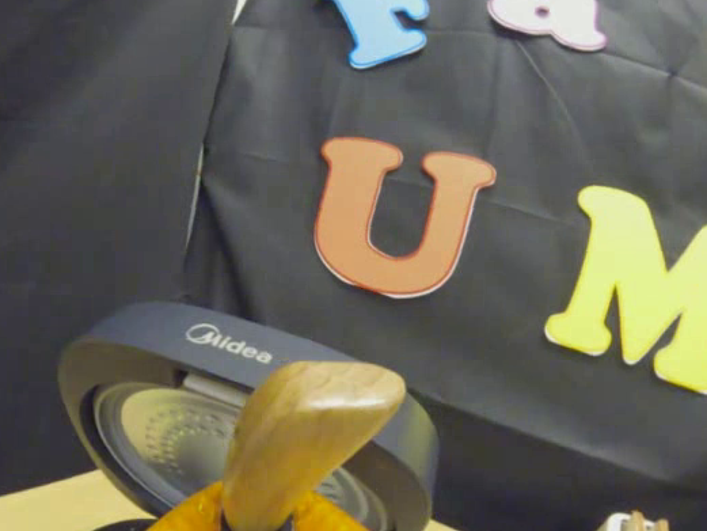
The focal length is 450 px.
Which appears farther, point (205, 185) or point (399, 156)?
point (205, 185)

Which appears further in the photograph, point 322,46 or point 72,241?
point 322,46

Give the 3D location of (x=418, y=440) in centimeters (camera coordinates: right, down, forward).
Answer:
(3.1, 8.0, 16.8)

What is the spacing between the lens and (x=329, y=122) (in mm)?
859

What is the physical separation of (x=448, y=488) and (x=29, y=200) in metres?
1.02

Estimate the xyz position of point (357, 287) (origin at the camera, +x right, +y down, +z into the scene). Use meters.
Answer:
(0.008, 0.045, 0.805)

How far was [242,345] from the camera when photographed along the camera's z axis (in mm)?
164

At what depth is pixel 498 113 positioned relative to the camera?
0.75 m

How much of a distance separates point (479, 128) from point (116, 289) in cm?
79.2

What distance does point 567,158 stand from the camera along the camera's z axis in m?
0.70

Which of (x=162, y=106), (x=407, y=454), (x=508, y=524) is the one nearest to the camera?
(x=407, y=454)

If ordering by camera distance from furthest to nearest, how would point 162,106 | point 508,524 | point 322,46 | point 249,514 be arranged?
1. point 322,46
2. point 162,106
3. point 508,524
4. point 249,514

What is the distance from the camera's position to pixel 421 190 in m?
0.78

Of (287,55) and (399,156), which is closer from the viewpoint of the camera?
(399,156)

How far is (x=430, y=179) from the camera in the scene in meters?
0.78

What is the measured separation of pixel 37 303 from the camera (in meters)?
0.70

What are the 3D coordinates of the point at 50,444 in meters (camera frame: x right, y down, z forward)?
(-0.680, 0.465, 0.743)

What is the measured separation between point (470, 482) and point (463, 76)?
2.802 feet

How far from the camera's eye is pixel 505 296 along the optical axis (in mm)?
719

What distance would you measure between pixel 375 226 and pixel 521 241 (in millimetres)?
269

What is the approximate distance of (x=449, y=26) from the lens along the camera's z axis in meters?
0.79

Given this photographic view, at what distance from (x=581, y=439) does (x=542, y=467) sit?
0.09m

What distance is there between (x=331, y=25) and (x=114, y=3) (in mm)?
485
